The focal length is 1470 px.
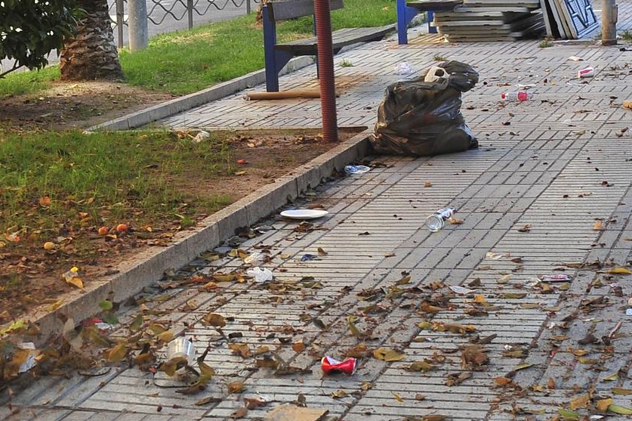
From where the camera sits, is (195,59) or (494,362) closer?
(494,362)

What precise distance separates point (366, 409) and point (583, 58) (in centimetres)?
1202

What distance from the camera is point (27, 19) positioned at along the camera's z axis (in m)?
12.6

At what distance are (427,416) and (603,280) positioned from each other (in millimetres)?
2156

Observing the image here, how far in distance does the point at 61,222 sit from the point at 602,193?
3447 millimetres

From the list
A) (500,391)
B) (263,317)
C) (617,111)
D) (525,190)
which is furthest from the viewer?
(617,111)

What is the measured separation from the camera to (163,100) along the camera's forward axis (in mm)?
13898

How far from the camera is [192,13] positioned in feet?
88.6

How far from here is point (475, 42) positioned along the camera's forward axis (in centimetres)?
1950

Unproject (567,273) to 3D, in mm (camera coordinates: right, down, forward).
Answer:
(1253, 313, 7539)

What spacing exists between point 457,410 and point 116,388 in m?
1.39

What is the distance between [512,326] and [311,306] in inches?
38.9

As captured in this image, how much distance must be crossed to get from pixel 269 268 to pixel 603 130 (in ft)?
16.1

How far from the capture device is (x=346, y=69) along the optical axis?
55.0 feet

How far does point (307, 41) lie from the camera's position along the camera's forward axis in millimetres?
13727

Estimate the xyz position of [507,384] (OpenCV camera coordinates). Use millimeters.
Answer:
(735, 672, 5805)

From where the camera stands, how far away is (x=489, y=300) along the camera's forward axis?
7.10 m

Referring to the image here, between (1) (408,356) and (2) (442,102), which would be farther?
(2) (442,102)

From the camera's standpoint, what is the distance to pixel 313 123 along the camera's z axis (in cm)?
1264

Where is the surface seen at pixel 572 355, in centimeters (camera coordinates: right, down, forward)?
(105, 59, 617)

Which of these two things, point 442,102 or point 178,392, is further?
point 442,102

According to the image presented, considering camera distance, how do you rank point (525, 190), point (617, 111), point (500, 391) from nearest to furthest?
1. point (500, 391)
2. point (525, 190)
3. point (617, 111)

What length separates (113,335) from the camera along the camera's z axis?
667cm
